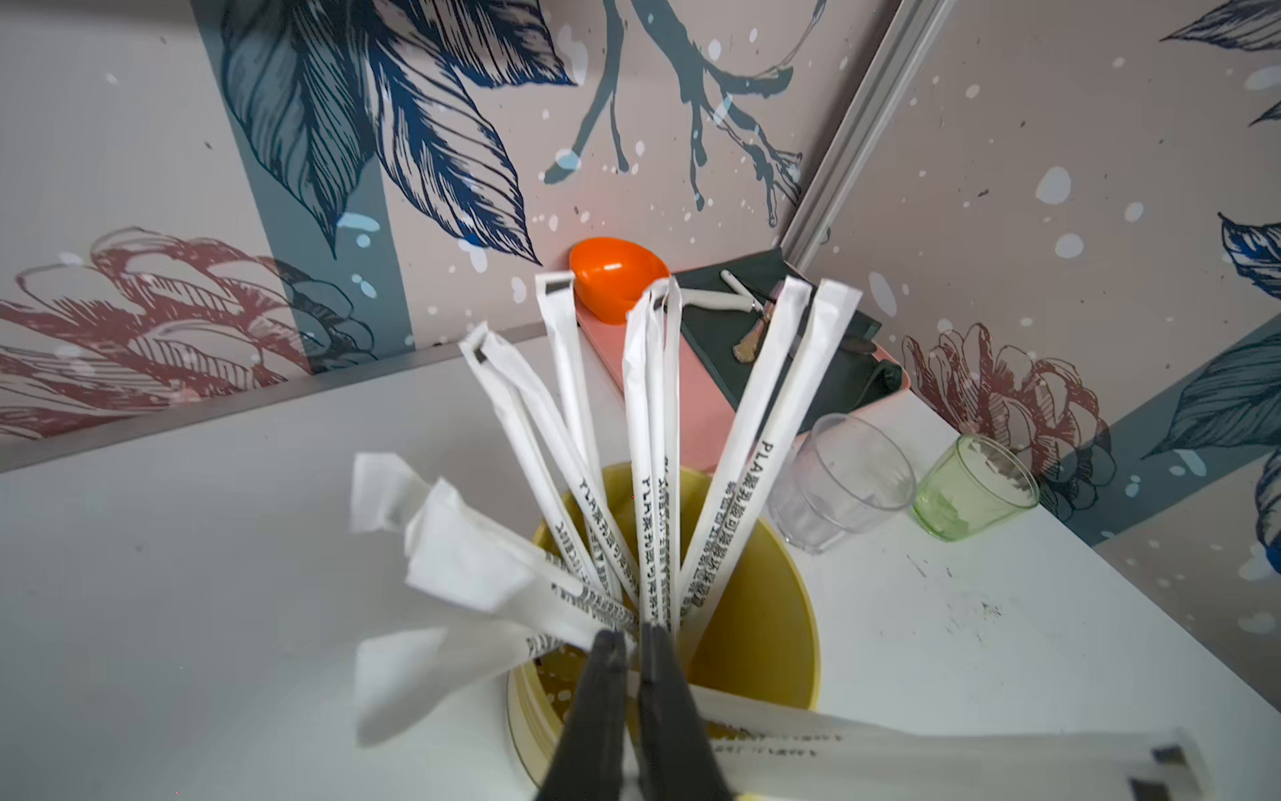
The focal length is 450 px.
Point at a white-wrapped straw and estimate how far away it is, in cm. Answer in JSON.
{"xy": [834, 298], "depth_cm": 16.1}
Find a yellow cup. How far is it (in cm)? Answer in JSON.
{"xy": [758, 652], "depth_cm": 20.2}
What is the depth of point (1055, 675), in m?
0.366
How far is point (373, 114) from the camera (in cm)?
32.5
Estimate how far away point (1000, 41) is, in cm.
48.0
